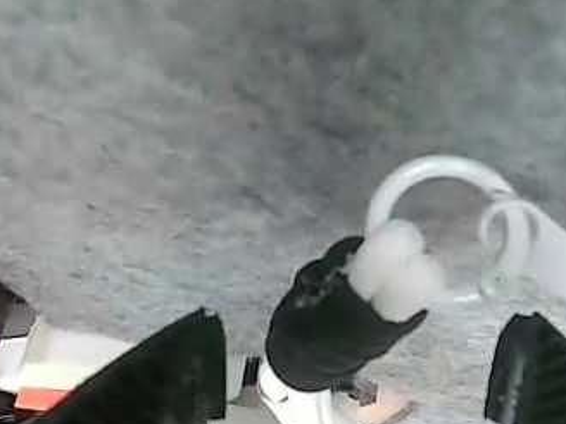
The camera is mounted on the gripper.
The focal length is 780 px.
From the viewpoint of this photo, the spot at pixel (56, 261) is 18.1 cm away.
The distance between the camera and the spot at pixel (489, 143) comes out to 11.2 cm.
In this photo, of the spot at pixel (558, 166) and the spot at pixel (85, 230), the one closer to the camera is the spot at pixel (558, 166).
The distance between the lens and the spot at pixel (147, 283) is 18.4 cm.
Looking through the camera, the spot at pixel (366, 202) is about 13.3 cm away.
The camera sees the spot at pixel (565, 235) at a depth of 12.1 cm.
